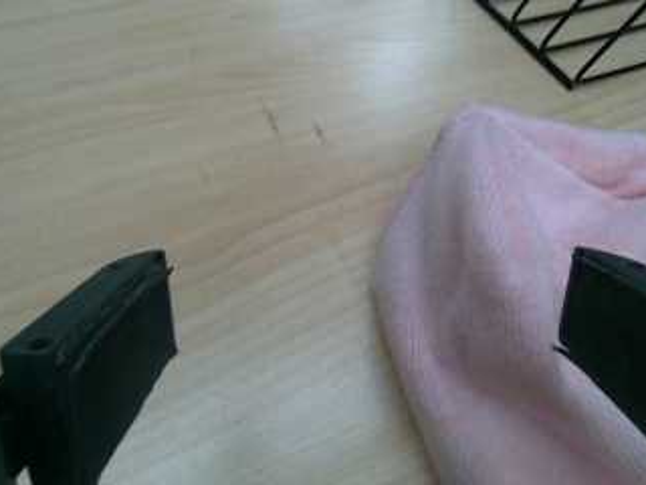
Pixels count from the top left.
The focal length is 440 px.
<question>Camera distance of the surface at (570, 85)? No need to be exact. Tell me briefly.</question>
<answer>0.25 meters from the camera.</answer>
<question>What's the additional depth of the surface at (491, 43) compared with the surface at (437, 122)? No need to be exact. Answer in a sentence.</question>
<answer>That's about 0.04 meters.</answer>
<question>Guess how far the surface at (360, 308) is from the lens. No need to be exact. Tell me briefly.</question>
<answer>0.18 meters or so.</answer>
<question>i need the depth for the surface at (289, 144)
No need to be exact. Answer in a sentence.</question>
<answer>It's 0.22 meters away.</answer>
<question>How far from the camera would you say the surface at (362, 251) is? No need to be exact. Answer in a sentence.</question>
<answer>It's about 0.19 meters away.</answer>
